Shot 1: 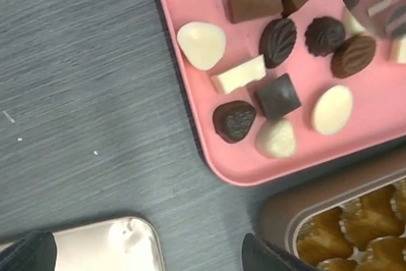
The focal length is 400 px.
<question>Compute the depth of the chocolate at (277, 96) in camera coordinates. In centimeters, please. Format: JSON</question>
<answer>{"result_cm": 29.0}</answer>
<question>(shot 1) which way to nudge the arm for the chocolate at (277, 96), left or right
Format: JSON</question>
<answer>{"result": "right"}</answer>
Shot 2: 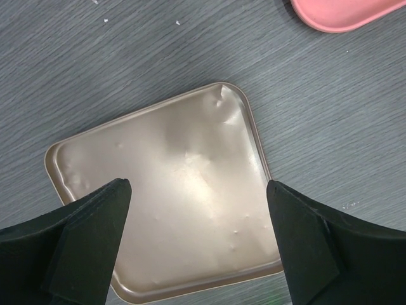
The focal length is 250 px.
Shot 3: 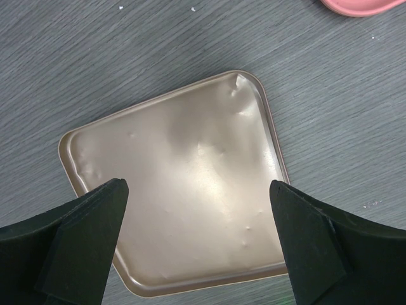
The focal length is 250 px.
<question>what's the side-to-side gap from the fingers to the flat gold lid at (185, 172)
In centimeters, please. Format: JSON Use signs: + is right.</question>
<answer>{"right_cm": -1.3}</answer>
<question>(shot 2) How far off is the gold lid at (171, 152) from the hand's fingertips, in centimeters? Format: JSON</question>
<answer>{"result_cm": 7.4}</answer>
